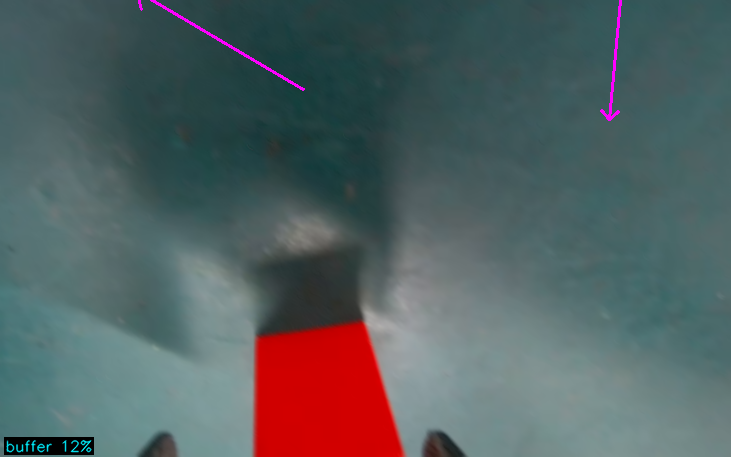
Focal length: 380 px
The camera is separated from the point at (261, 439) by 82 millimeters.
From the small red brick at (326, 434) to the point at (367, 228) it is 45 millimeters.
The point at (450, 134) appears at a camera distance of 88 millimeters.
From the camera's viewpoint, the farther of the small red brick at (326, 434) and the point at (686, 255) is the point at (686, 255).
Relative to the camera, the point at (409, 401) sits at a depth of 130 millimeters.
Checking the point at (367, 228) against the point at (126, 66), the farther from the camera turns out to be the point at (367, 228).
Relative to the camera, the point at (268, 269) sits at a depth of 94 millimeters.
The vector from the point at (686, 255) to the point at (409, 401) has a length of 86 millimeters.
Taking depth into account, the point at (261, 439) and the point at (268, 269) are 37 millimeters apart.
